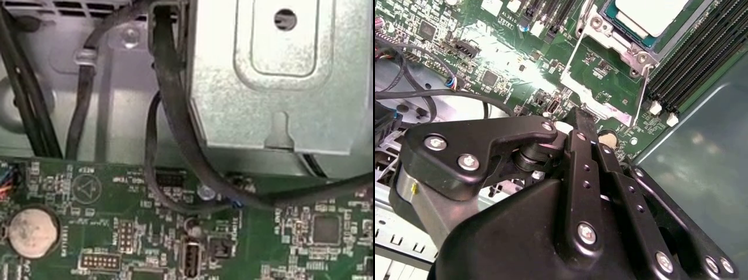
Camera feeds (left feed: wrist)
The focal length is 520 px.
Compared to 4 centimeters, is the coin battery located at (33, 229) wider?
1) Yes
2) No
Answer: 2) No
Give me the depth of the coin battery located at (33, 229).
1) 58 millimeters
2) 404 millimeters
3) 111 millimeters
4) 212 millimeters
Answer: 4) 212 millimeters
